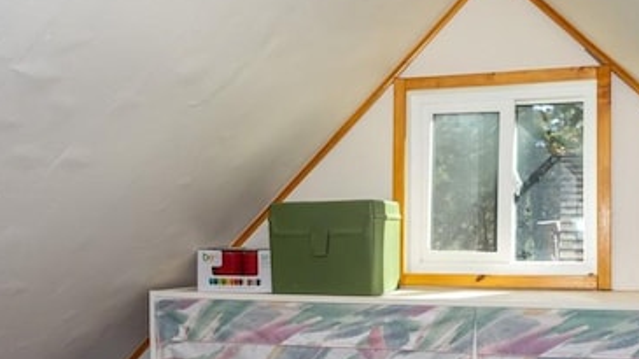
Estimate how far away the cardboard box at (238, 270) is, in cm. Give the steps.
Edge pixels: (196, 270), (270, 270)
Actual span ≈ 26.2 cm
Span in pixels = 270 − 196 = 74 px
Focal length ≈ 630 px
Distance = focal length × actual span ÷ span in pixels = 630 × 26.2 ÷ 74 = 223.1 cm
